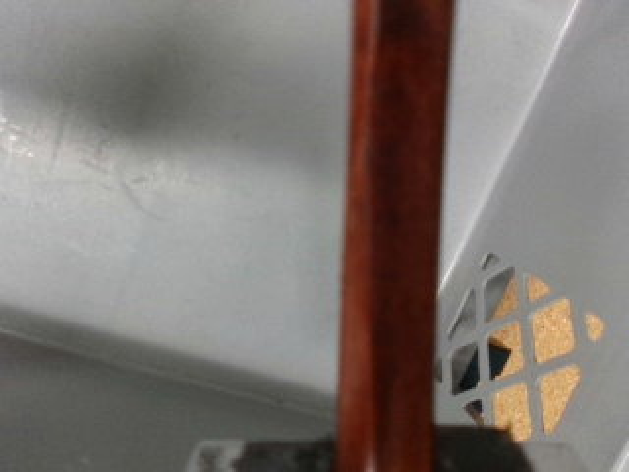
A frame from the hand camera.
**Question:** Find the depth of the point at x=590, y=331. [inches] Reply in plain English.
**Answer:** Seen from the camera, the point at x=590, y=331 lies at a depth of 7.7 inches.

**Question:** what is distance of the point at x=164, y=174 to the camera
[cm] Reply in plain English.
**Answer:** The point at x=164, y=174 lies at roughly 23.3 centimetres from the camera.

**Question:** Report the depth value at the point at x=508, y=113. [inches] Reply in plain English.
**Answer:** From the lens, the point at x=508, y=113 is about 10.2 inches away.

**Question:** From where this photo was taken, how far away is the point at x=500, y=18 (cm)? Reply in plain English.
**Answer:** The point at x=500, y=18 lies at roughly 24.4 centimetres from the camera.

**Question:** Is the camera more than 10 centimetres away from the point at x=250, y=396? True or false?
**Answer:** true

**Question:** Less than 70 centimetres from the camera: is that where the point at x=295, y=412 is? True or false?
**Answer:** true

